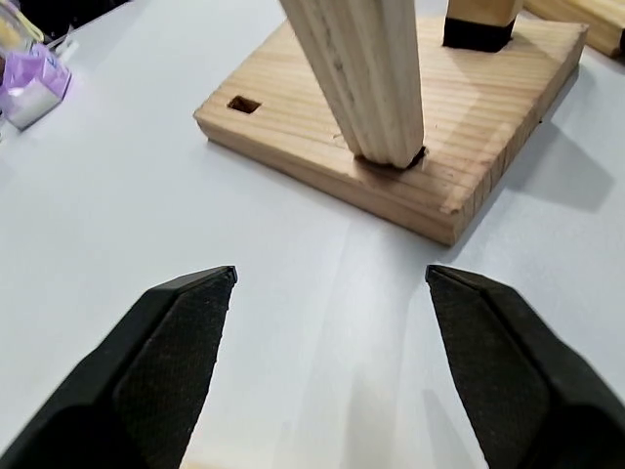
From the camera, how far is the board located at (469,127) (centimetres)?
14.8 centimetres.
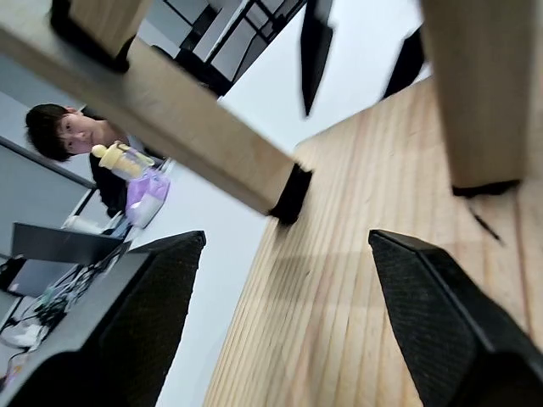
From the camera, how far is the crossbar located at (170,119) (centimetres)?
13.8 centimetres.
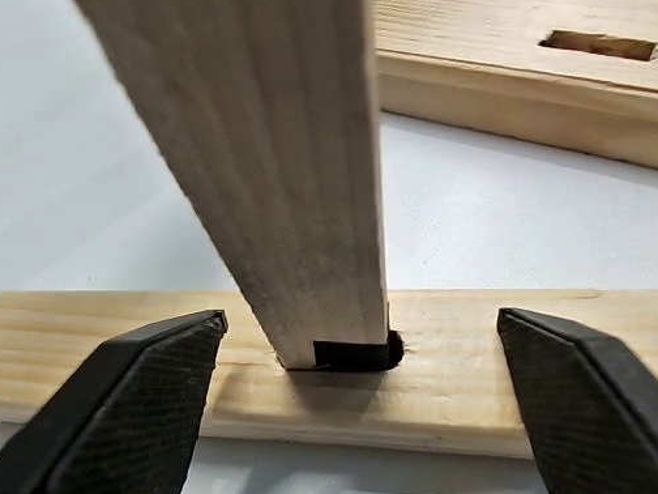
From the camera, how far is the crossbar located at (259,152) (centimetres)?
5.1 centimetres.
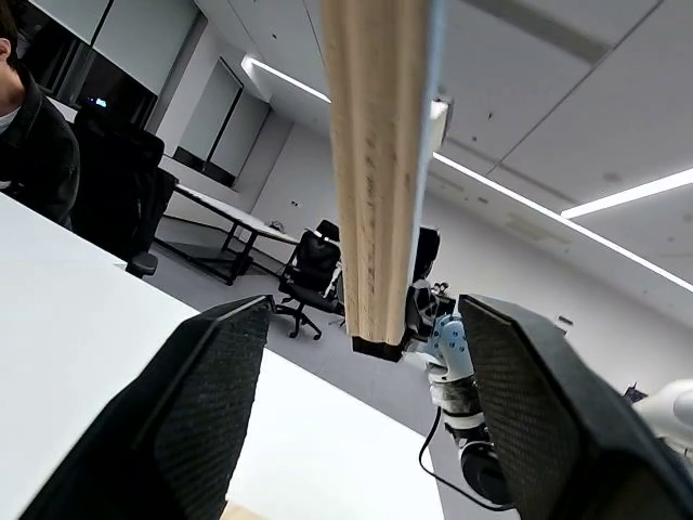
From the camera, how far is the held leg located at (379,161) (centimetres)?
13.0 centimetres.
